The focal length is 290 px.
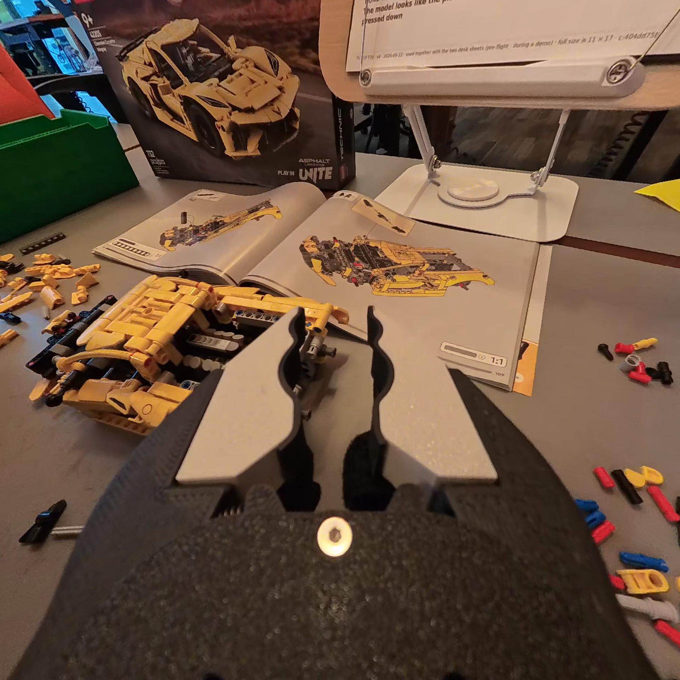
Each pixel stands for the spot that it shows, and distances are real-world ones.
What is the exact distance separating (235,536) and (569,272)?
33.2cm

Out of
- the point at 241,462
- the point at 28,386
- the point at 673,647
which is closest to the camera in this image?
the point at 241,462

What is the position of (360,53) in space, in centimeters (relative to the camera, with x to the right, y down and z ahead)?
(1.9, -27.5, 27.4)

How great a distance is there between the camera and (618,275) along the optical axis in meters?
0.26

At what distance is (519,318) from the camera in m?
0.24

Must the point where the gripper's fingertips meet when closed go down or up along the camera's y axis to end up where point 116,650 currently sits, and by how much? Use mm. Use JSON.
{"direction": "down", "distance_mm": 57}

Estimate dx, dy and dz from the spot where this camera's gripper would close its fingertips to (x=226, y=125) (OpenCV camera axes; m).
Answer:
(-0.166, -0.300, 0.268)

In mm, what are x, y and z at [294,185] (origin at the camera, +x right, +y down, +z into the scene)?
(-60, -203, 376)

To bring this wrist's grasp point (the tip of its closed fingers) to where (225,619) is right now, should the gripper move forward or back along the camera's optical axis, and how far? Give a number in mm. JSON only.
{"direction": "back", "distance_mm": 111}

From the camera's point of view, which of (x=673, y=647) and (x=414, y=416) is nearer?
(x=414, y=416)

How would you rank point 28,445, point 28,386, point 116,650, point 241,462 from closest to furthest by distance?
point 116,650
point 241,462
point 28,445
point 28,386

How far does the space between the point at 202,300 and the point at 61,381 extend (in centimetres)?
10.4

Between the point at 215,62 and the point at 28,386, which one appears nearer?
the point at 28,386

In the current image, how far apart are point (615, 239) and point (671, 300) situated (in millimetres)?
90

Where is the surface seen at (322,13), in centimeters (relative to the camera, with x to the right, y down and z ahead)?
(-1.7, -32.6, 28.5)

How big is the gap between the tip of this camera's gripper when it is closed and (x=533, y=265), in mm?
233

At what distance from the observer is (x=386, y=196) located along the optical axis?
0.40 m

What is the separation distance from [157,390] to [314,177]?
37.7 centimetres

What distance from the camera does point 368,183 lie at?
0.44 meters

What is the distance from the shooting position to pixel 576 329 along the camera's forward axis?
224 mm

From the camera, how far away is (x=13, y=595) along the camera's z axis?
15.1 cm

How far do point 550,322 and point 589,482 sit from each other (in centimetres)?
12.3

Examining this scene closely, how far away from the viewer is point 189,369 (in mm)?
206

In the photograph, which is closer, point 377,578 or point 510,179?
point 377,578

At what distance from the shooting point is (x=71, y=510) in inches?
6.91

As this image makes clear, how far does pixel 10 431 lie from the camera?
0.22m

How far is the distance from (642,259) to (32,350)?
584 millimetres
